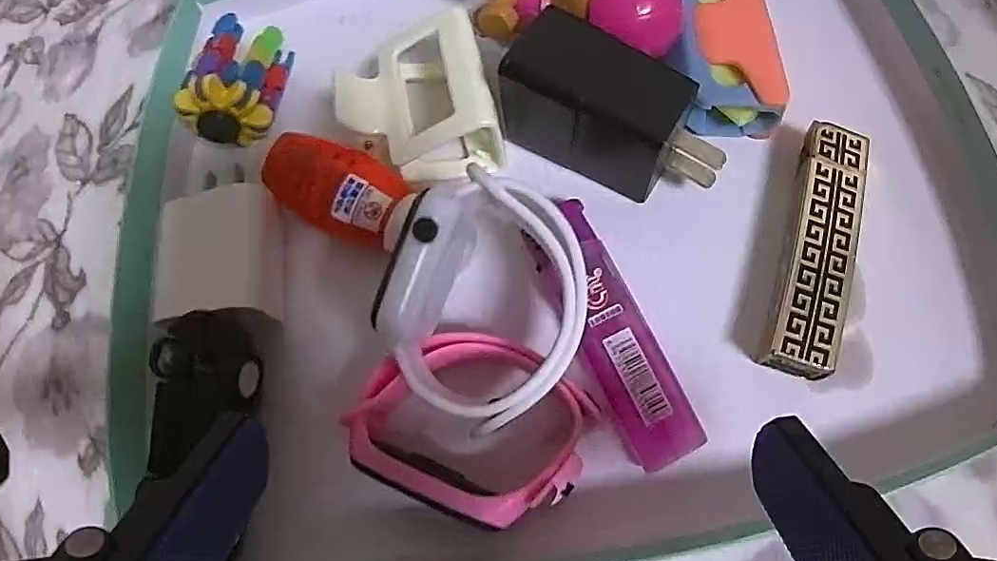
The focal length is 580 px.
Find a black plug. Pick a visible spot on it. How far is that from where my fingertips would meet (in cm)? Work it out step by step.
Where the fingertips would meet: at (509, 407), depth ≈ 12.9 cm
Black plug: at (597, 106), depth ≈ 14.9 cm
Ahead = object depth − fingertip depth = 14.9 − 12.9 = 2.0 cm
Right of the fingertips ≈ 2.3 cm
Down from the fingertips ≈ -7.3 cm
Total distance = √(ahead² + right² + down²) = √(2.0² + 2.3² + (-7.3)²) = 7.9 cm
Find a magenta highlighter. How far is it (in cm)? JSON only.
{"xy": [661, 429], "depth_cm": 14.4}
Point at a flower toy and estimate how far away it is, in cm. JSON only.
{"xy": [227, 98], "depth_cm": 18.1}
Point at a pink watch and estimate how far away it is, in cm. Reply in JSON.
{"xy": [417, 475], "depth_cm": 13.9}
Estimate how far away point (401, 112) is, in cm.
17.5
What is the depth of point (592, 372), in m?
0.162
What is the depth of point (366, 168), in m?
0.174
